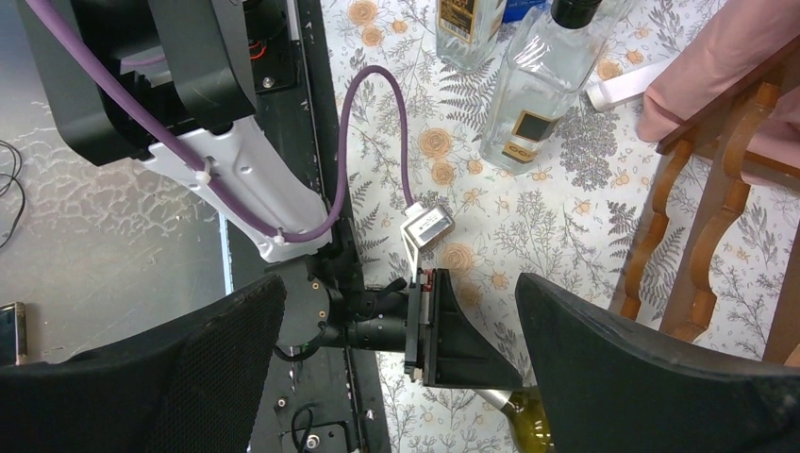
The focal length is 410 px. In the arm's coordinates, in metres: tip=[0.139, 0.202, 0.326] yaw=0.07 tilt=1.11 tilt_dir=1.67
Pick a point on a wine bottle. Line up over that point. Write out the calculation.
Wine bottle: at (518, 405)
Spot straight below the gripper: (419, 308)
Error right in the picture ≈ 0.084 m
Error up in the picture ≈ -0.082 m
Picture right, in the arm's axes = (cos(yaw), sin(yaw)) = (cos(0.07), sin(0.07)) = (0.998, 0.070)
Picture up, in the arm's axes = (-sin(yaw), cos(yaw)) = (-0.070, 0.998)
Move = error right × picture right + error up × picture up = 0.084 × (0.998, 0.070) + (-0.082) × (-0.070, 0.998) = (0.090, -0.076) m
Target = tip + move = (0.139, 0.202) + (0.090, -0.076) = (0.229, 0.126) m
Distance to move = √(0.090² + (-0.076)²) = 0.118 m
Lined up before the move (within 0.02 m)? 0.118 ≥ 0.02, so no
